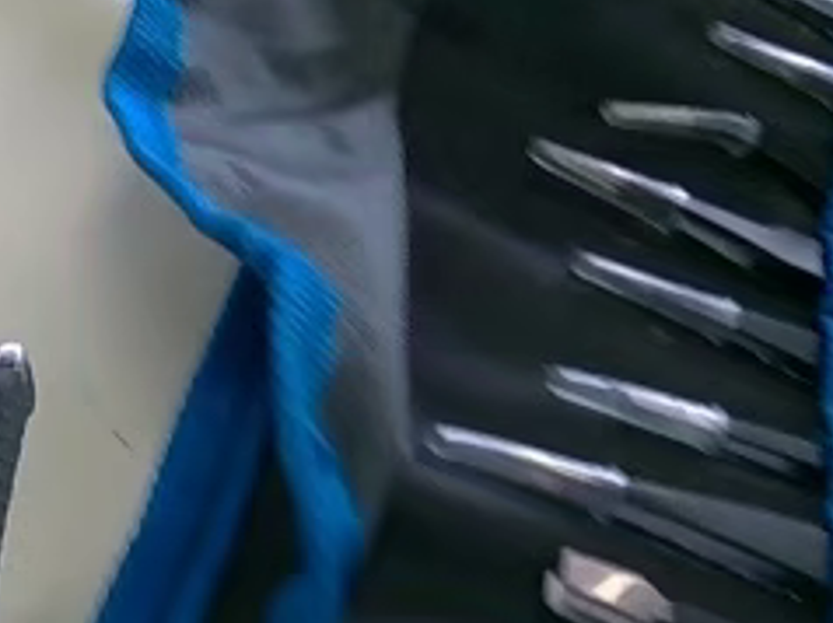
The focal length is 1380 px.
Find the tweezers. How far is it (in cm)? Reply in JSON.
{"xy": [663, 204], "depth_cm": 20.6}
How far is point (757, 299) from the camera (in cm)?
19.8
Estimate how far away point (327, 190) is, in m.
0.176
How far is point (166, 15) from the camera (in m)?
0.169
